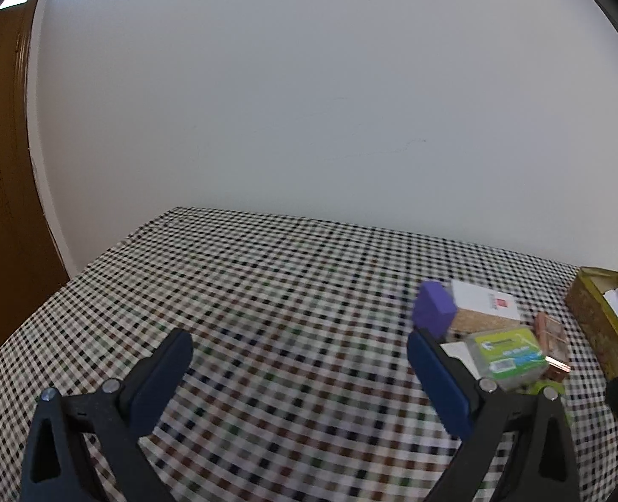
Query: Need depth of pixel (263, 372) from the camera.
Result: 6.9 inches
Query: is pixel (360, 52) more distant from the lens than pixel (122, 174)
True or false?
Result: false
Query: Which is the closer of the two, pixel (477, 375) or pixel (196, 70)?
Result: pixel (477, 375)
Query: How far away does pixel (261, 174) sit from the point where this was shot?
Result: 16.3 inches
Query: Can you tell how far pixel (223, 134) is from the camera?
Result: 15.6 inches
